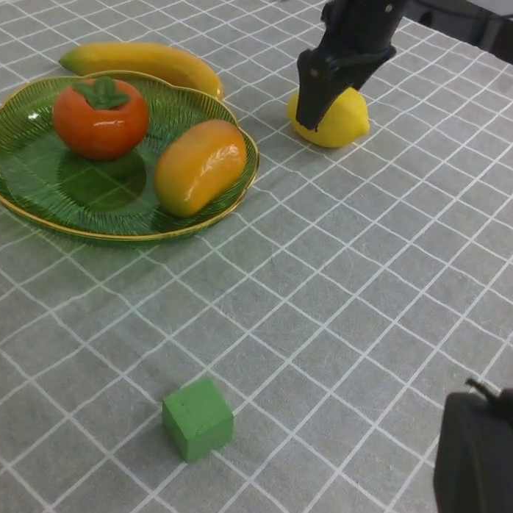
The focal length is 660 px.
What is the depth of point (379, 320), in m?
0.55
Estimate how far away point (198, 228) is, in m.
0.54
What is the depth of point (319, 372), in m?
0.51
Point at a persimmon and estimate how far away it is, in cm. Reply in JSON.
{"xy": [98, 112], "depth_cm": 58.3}
